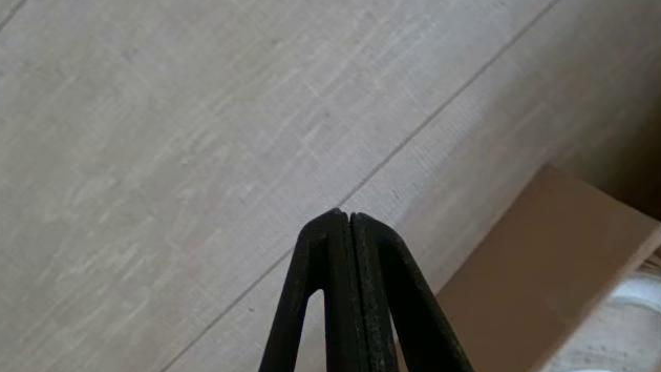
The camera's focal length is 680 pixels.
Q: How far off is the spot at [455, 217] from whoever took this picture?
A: Maybe 43.0 centimeters.
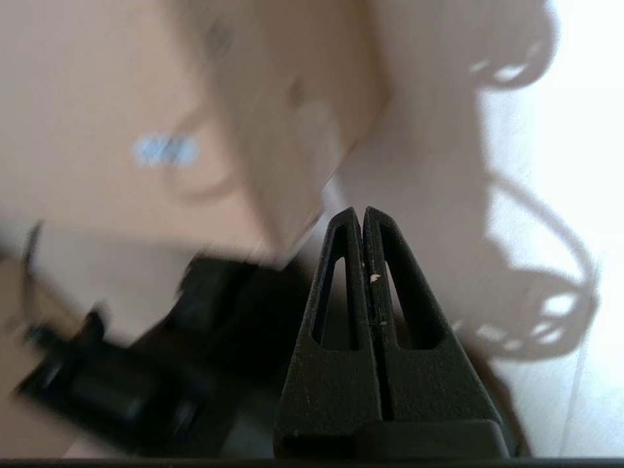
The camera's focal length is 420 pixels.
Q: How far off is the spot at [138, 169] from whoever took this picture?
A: Maybe 20.1 centimeters.
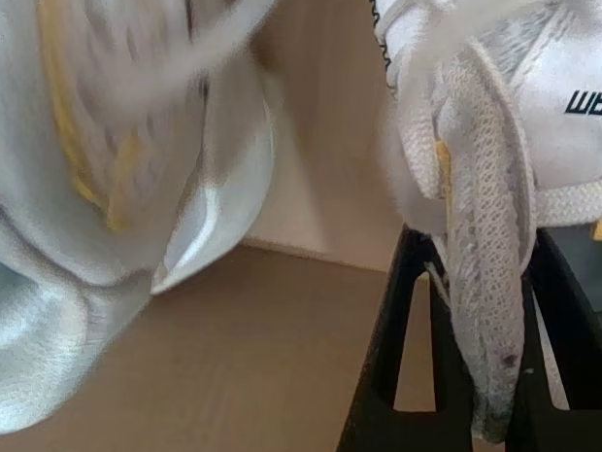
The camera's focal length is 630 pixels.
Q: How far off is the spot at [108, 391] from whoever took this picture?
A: Maybe 18.2 centimeters.
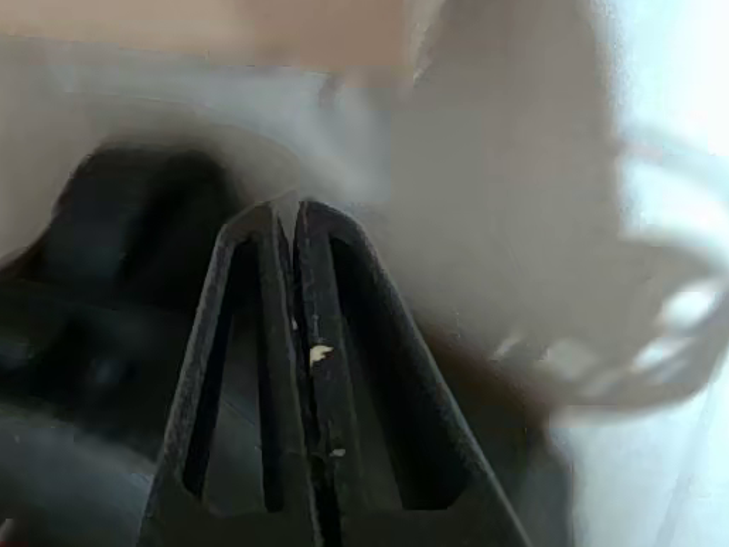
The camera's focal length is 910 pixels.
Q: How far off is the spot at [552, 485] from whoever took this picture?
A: Maybe 59.8 centimeters.
